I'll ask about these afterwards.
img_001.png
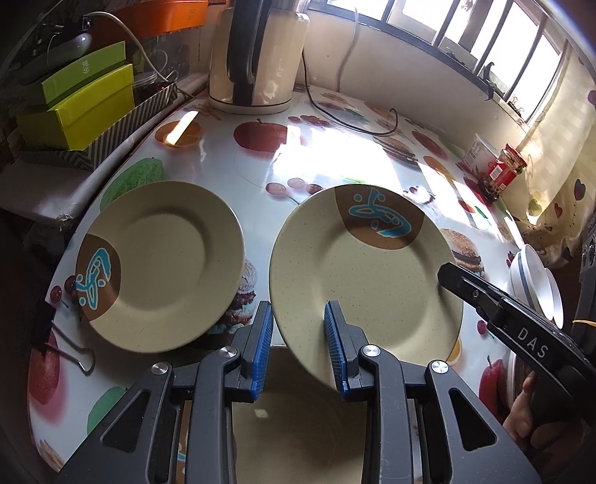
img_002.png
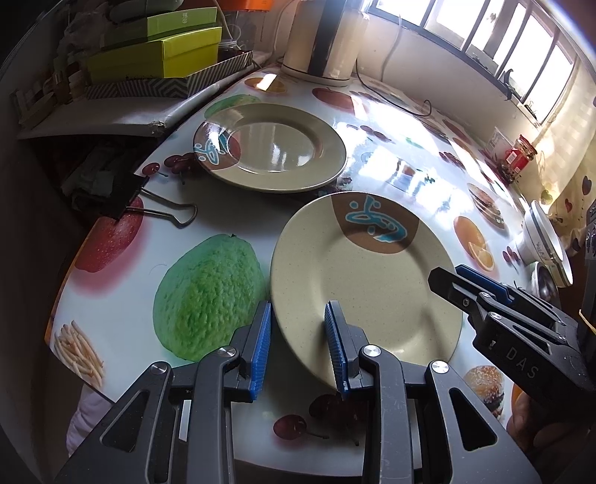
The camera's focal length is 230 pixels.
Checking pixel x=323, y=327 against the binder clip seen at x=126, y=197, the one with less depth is pixel x=323, y=327.
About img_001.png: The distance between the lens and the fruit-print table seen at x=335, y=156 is 11.0 inches.
